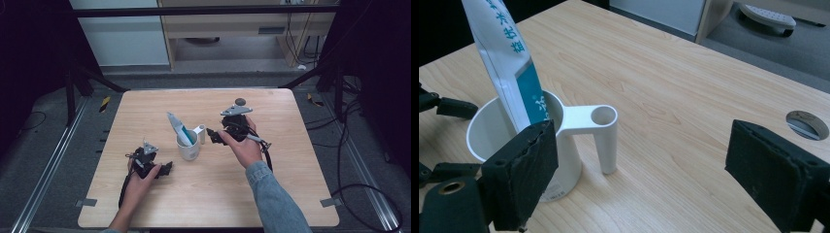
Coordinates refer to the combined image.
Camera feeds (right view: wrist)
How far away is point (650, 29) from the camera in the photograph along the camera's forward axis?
43.4 centimetres

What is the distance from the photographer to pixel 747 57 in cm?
132.2

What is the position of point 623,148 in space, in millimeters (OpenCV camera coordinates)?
(-1, 40, 260)

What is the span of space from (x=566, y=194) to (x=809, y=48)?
1791 mm

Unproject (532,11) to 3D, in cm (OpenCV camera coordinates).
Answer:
(-64.2, -73.1, 145.7)

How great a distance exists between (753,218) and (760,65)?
1331 mm

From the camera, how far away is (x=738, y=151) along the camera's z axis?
0.286ft

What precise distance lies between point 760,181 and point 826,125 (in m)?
0.299

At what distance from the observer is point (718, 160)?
9.78 inches

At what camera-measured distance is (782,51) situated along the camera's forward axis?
135.4cm

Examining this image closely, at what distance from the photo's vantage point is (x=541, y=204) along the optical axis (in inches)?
8.67

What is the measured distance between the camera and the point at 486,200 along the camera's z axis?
0.203ft

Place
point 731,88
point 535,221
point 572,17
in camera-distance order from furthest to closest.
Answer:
point 572,17
point 731,88
point 535,221

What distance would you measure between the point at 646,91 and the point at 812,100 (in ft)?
0.795

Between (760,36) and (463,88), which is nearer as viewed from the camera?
(463,88)

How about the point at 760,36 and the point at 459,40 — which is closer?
the point at 459,40

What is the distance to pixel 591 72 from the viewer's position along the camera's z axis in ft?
1.157
